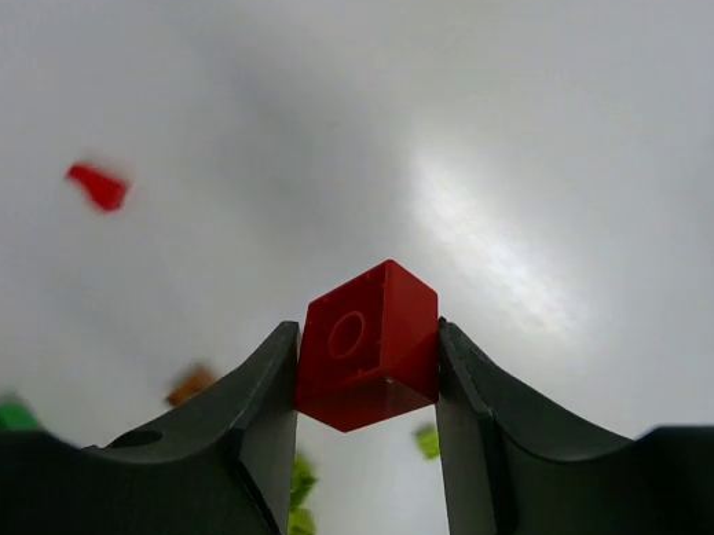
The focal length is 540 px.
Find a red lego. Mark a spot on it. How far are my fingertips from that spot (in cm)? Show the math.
Where the fingertips would meet: pixel (367, 330), depth ≈ 14.9 cm
Red lego: pixel (365, 362), depth ≈ 12.2 cm
Ahead = object depth - fingertip depth = 12.2 - 14.9 = -2.7 cm
Right of the fingertips ≈ 0.0 cm
Down from the fingertips ≈ 0.3 cm
Straight-line distance = √(ahead² + right² + down²) = √((-2.7)² + 0.0² + 0.3²) = 2.7 cm
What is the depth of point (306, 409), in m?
0.132
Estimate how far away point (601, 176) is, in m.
0.336
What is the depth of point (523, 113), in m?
0.330
